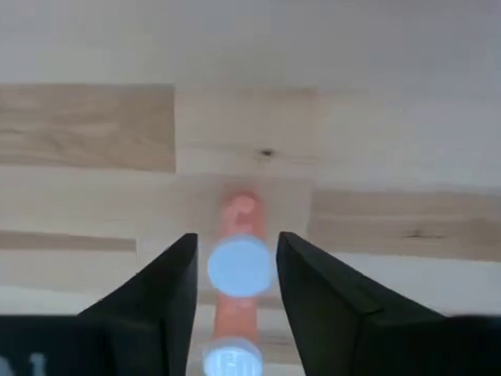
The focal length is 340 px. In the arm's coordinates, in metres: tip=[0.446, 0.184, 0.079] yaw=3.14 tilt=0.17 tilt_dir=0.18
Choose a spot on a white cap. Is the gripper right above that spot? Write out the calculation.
White cap: pixel (234, 359)
Going straight down, the gripper lands at: (249, 168)
Error right in the image ≈ 0.000 m
Error up in the image ≈ -0.065 m
Image right, in the arm's axes = (cos(yaw), sin(yaw)) = (cos(3.14), sin(3.14)) = (-1.000, 0.002)
Image up, in the arm's axes = (-sin(yaw), cos(yaw)) = (-0.002, -1.000)
Move = error right * image right + error up * image up = 0.000 * (-1.000, 0.002) + (-0.065) * (-0.002, -1.000) = (0.000, 0.065) m
Target = tip + move = (0.446, 0.184) + (0.000, 0.065) = (0.446, 0.249) m
Distance to move = sqrt(0.000^2 + 0.065^2) = 0.065 m
Lined up (within 0.02 m)? 0.065 >= 0.02, so no
